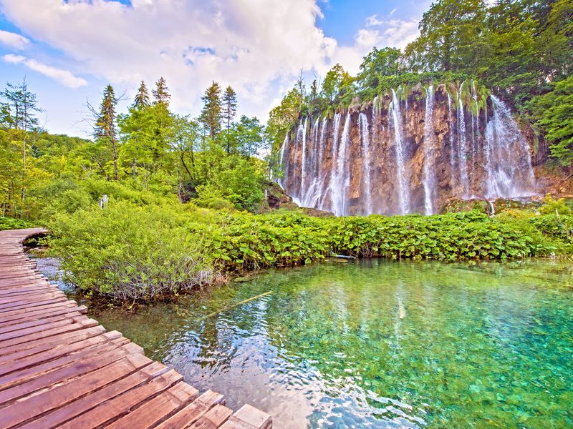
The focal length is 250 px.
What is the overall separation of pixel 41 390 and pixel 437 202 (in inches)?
970

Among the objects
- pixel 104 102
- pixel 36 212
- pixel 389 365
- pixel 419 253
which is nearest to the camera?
pixel 389 365

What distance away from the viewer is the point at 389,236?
938cm

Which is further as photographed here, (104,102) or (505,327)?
(104,102)

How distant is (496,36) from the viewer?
2492 centimetres

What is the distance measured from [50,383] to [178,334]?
188 centimetres

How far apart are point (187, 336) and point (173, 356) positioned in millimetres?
489

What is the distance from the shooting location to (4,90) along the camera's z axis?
2131 cm

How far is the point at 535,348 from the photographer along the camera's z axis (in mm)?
3098

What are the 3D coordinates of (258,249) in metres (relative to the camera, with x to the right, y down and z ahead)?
(-0.81, 1.01, 7.29)

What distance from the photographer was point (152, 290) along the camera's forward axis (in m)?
4.56

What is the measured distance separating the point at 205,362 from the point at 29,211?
25.0 meters

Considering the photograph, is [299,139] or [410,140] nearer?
[410,140]

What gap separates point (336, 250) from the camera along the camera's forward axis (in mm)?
9688

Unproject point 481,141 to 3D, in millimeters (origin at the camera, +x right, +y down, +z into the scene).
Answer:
(16499, -6145, 21516)

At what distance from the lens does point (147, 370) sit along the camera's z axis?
185 cm

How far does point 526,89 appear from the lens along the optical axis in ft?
74.0

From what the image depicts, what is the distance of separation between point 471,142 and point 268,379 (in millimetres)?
26095

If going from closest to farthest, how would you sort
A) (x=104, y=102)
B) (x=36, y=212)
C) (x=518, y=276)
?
1. (x=518, y=276)
2. (x=36, y=212)
3. (x=104, y=102)

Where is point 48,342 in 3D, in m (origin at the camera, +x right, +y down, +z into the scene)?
(-2.16, 1.16, 2.31)

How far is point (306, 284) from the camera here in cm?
599

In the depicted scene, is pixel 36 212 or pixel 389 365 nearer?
pixel 389 365

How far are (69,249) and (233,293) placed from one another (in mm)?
3150
